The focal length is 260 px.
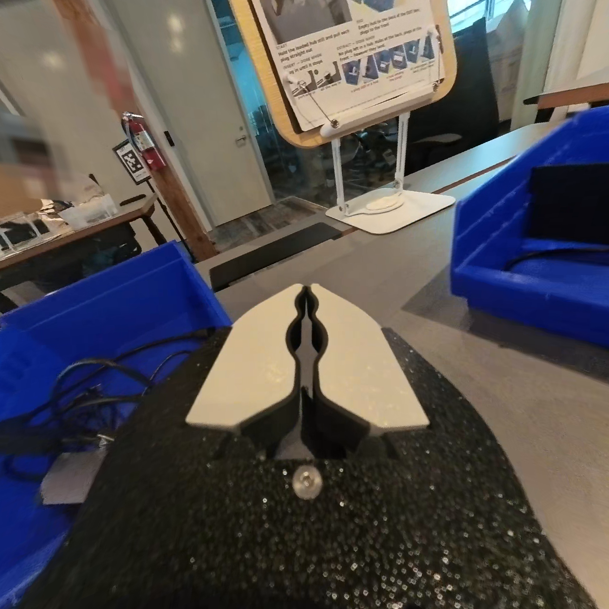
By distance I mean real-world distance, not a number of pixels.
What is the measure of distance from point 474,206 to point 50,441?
375mm

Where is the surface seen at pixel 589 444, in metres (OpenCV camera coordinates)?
(0.160, 0.078, 0.143)

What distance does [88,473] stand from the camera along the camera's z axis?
0.188 metres

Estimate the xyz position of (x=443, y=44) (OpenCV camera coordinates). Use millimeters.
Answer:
(228, -428, 420)

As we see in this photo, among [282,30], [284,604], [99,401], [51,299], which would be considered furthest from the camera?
[282,30]

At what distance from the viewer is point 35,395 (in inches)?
10.74

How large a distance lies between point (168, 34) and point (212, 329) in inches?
152.22

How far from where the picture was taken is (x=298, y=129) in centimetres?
38.1

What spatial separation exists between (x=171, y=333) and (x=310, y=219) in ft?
1.251

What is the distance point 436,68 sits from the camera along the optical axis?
42.3cm

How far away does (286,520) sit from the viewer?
45mm

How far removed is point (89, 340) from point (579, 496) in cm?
47.7

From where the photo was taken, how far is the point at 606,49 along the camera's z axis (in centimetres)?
265.1

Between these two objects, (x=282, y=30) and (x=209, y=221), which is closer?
(x=282, y=30)

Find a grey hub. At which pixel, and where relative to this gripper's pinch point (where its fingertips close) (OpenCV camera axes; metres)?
[70, 481], offset (-0.169, 0.137, 0.040)

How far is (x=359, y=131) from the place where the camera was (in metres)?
2.856

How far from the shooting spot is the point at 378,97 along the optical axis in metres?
0.403

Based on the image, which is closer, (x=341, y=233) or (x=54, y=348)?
(x=54, y=348)
